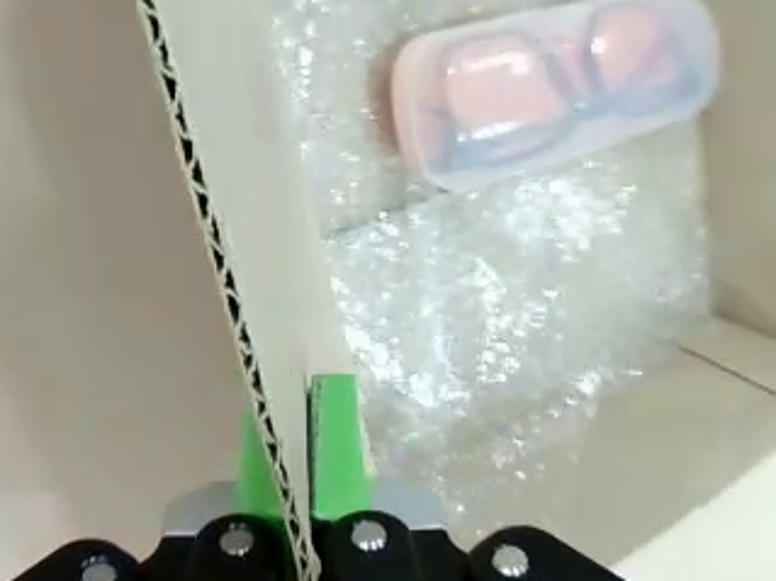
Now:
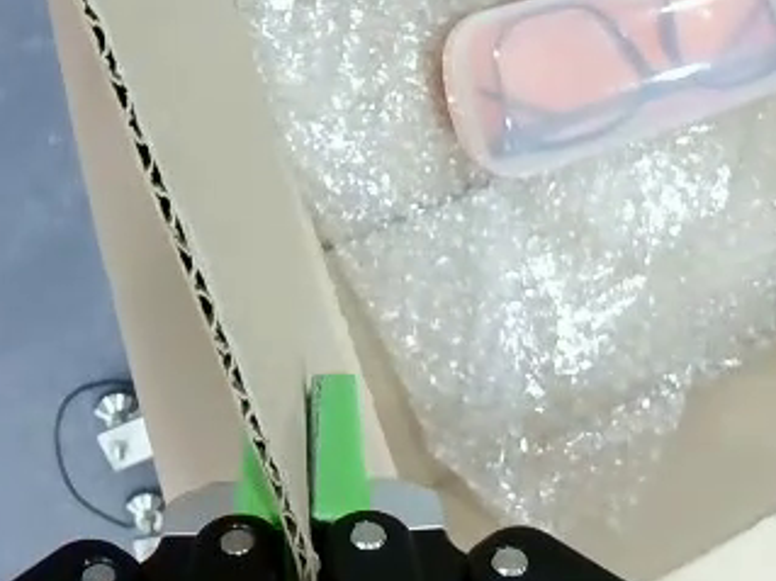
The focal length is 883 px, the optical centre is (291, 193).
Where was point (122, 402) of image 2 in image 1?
out of view
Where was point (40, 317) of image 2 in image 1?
out of view
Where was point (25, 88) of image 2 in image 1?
out of view
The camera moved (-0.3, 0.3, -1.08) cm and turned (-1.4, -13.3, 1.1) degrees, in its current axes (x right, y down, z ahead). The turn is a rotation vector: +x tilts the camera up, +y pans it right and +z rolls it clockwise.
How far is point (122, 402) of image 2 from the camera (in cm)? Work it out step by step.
Same point in image 1: out of view, so can't triangulate
Estimated depth ≈ 128.9 cm
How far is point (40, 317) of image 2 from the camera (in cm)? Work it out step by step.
Same point in image 1: out of view, so can't triangulate
Estimated depth ≈ 123.7 cm
